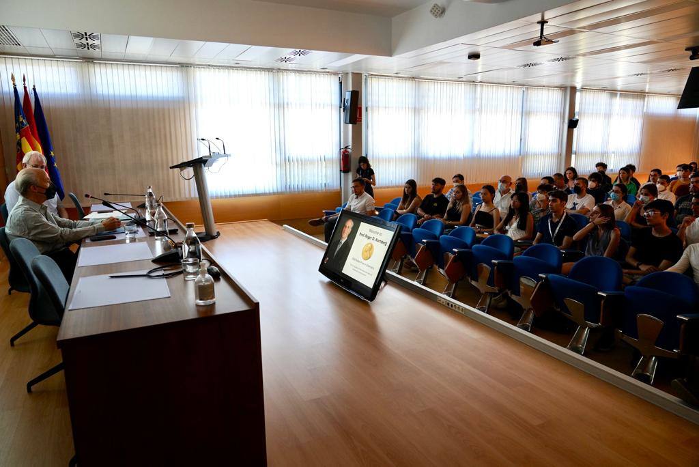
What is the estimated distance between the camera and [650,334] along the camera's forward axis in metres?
3.30

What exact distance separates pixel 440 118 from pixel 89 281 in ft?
35.9

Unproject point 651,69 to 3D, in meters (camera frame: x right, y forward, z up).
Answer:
(6.85, 10.55, 3.71)

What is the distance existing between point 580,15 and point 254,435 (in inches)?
247

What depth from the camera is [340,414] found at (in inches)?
115

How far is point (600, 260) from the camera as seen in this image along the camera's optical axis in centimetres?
402

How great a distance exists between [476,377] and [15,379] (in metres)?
3.44

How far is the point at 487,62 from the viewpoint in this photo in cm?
952

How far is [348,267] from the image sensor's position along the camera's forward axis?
5238 millimetres

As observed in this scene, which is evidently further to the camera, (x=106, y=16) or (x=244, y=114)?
(x=244, y=114)

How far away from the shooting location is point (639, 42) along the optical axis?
7.62 metres

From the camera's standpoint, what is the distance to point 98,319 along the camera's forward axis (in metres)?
2.12

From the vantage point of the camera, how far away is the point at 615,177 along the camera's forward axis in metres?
15.6

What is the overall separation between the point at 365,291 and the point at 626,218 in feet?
14.0

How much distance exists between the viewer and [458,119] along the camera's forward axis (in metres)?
12.7

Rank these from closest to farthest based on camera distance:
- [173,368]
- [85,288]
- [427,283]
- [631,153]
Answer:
[173,368], [85,288], [427,283], [631,153]

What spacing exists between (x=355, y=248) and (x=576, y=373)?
8.36ft

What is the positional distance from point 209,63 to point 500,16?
574cm

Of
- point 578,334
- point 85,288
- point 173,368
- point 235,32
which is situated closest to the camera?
point 173,368

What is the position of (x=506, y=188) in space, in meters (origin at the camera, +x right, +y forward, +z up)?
(2.79, 8.25, 0.81)

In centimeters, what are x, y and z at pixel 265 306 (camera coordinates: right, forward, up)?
(-87, 486, -76)

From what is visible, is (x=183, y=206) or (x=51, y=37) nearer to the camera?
(x=51, y=37)

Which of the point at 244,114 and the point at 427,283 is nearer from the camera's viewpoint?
the point at 427,283
